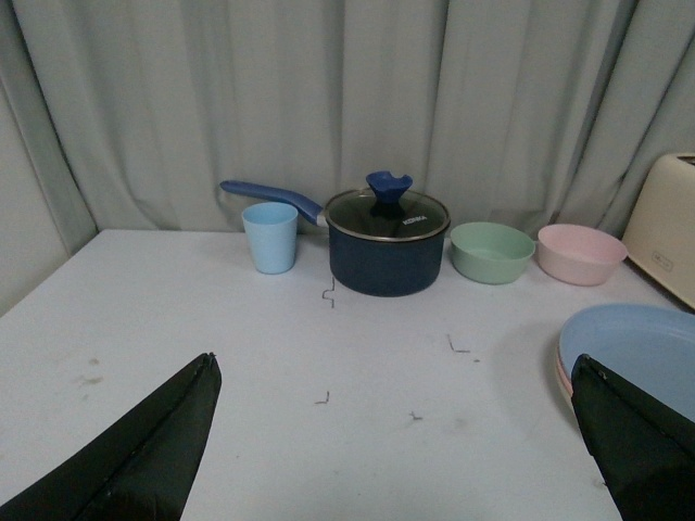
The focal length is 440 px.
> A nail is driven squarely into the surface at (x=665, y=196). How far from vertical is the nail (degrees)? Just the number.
89
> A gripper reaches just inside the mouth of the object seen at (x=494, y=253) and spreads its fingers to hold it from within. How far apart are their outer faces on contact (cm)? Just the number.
10.6
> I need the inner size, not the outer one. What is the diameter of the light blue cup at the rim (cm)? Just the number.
6.6
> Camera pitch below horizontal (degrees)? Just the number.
30
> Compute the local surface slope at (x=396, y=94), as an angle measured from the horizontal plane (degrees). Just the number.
83
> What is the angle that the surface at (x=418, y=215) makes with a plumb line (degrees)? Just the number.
83
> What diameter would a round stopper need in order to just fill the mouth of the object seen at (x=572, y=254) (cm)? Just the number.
11.3
